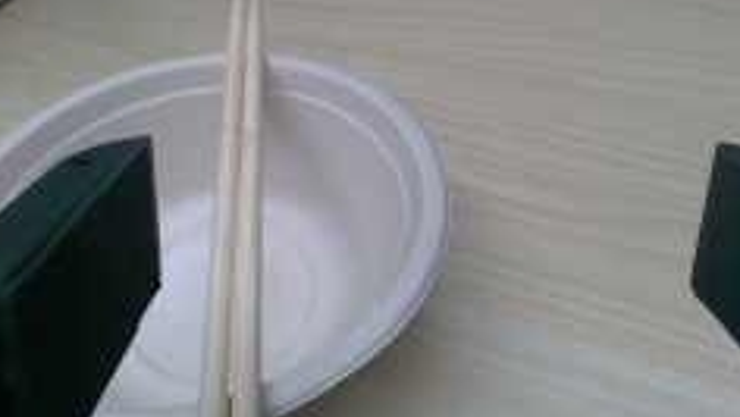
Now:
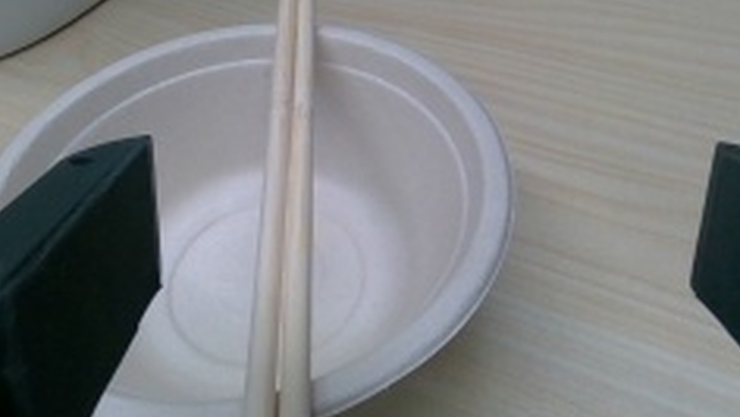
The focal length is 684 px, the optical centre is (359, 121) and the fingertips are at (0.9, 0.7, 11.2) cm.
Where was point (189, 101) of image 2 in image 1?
[143, 130]
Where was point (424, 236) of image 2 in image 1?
[369, 249]
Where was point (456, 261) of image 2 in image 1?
[397, 270]
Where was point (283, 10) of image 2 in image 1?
[232, 41]
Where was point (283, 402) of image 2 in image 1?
[235, 404]
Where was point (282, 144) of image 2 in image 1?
[232, 166]
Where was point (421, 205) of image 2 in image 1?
[367, 220]
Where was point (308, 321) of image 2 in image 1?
[259, 330]
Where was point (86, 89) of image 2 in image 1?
[42, 120]
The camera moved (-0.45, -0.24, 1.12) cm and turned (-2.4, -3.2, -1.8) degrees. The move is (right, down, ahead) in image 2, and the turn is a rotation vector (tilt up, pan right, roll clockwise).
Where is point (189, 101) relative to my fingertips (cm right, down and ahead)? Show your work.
Same point in image 1: (143, 130)
Lens distortion: small
Without the rotation = (143, 130) rotated by (2.4, 3.2, 1.8) degrees = (184, 95)
Shift in y = 95 − 101 = -6 px, too small to triangulate
Estimated depth ≈ 21.4 cm
Right of the camera = (x − centre x) × depth ÷ focal length = (189 − 359) × 21.4 ÷ 684 = -5.3 cm
Down from the camera = (y − centre y) × depth ÷ focal length = (101 − 121) × 21.4 ÷ 684 = -0.6 cm
From the fingertips = (right, down, depth) − fingertips = (-5.3, -0.6, 21.4) − (0.9, 0.7, 11.2) = (-6.2, -1.3, 10.2) cm
Between the fingers? no
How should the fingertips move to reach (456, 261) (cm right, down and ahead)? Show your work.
Same point in image 1: (397, 270)
Lens distortion: small
Without the rotation = (397, 270) rotated by (2.4, 3.2, 1.8) degrees = (431, 243)
Shift in x = 431 − 456 = -25 px
Pixels from centre = 431 − 359 = 72 px
Depth = (focal length × move right − pixels from centre × move ahead) ÷ shift = (684 × (-0.45) − 72 × 1.12) ÷ (-25) = (-307.8 − 80.64) ÷ (-25) = -388.44 ÷ (-25) = 15.5 cm
Right of the camera = (x − centre x) × depth ÷ focal length = (456 − 359) × 15.5 ÷ 684 = 2.2 cm
Down from the camera = (y − centre y) × depth ÷ focal length = (261 − 121) × 15.5 ÷ 684 = 3.2 cm
From the fingertips = (right, down, depth) − fingertips = (2.2, 3.2, 15.5) − (0.9, 0.7, 11.2) = (1.3, 2.5, 4.3) cm
Between the fingers? no
